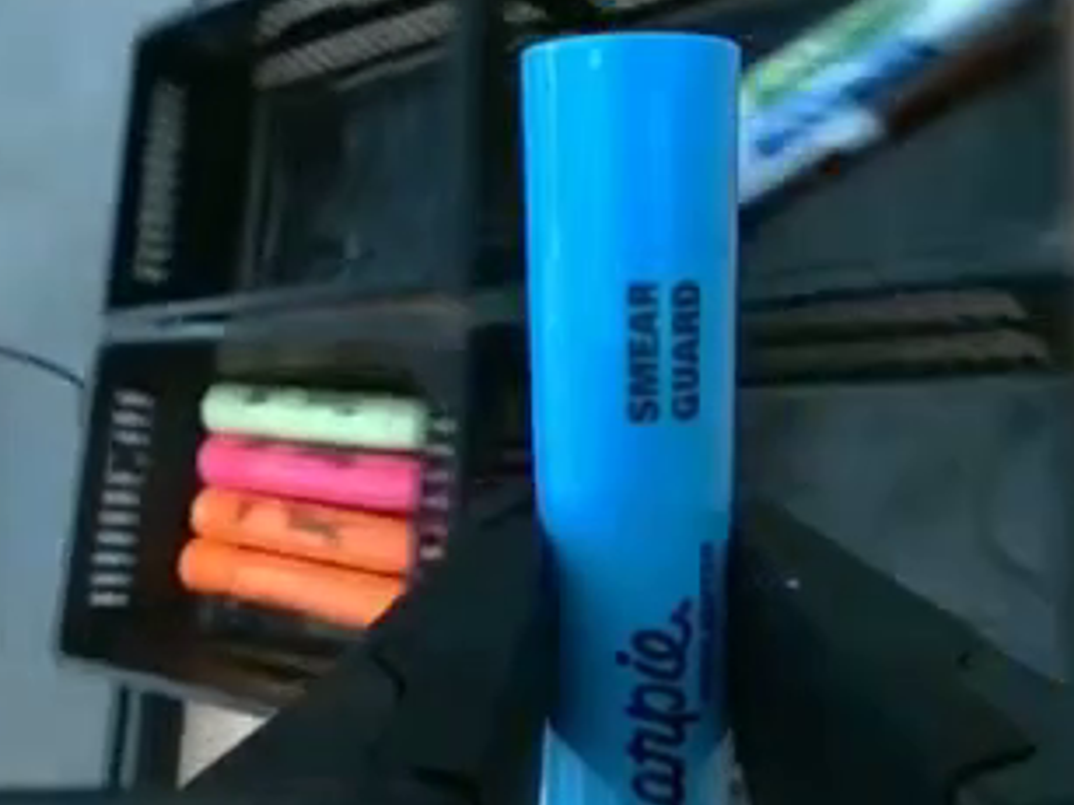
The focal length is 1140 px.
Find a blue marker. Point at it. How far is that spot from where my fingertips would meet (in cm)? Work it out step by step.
Where the fingertips would meet: pixel (618, 539), depth ≈ 11.0 cm
Blue marker: pixel (631, 456), depth ≈ 8.9 cm
Forward = object depth - fingertip depth = 8.9 - 11.0 = -2.1 cm
Right of the fingertips ≈ -0.1 cm
Down from the fingertips ≈ -1.0 cm
Distance = √(forward² + right² + down²) = √((-2.1)² + (-0.1)² + (-1.0)²) = 2.3 cm
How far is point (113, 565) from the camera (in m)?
0.386
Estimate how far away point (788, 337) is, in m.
0.284
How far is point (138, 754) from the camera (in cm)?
39.6
